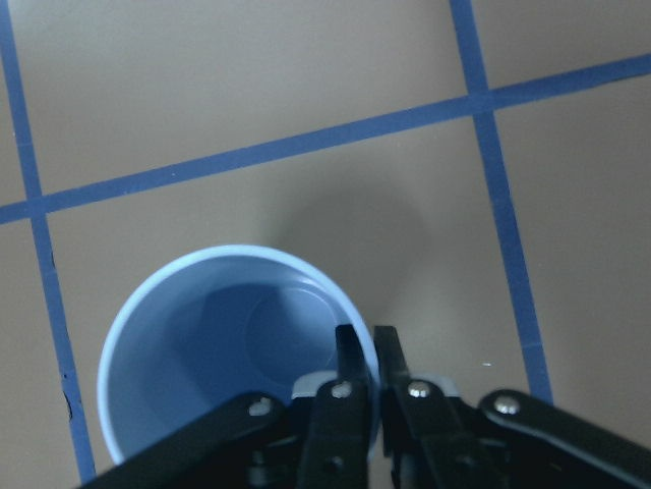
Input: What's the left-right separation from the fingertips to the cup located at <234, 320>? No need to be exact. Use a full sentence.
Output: The arm's lateral step to align the jaws with the cup located at <234, 320> is 6 centimeters left.
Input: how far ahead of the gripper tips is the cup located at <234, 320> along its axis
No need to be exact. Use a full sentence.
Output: In the pointing direction, the distance still to close between the jaws and the cup located at <234, 320> is 5 centimeters.
